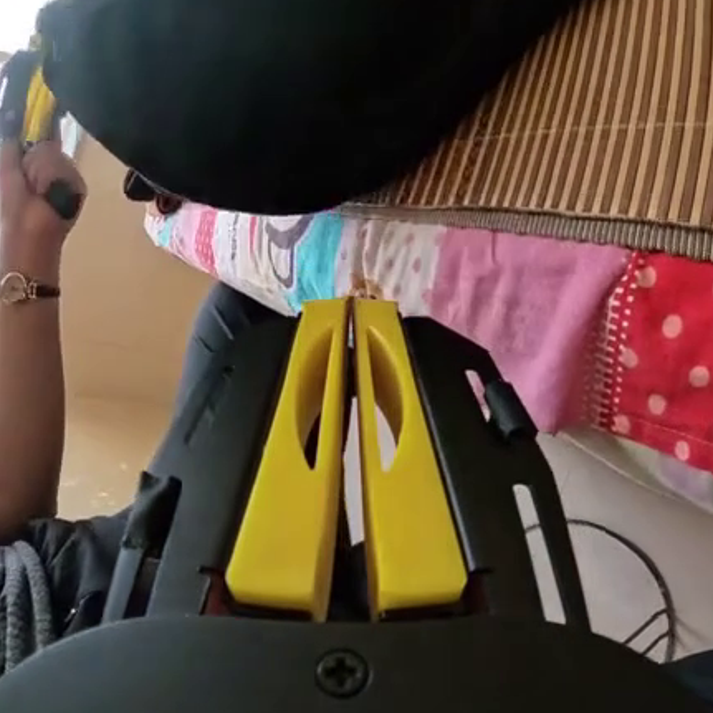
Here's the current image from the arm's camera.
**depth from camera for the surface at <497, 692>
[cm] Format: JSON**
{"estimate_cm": 4}

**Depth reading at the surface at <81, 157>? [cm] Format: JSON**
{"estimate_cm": 140}

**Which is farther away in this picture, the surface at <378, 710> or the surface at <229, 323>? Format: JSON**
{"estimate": "surface at <229, 323>"}

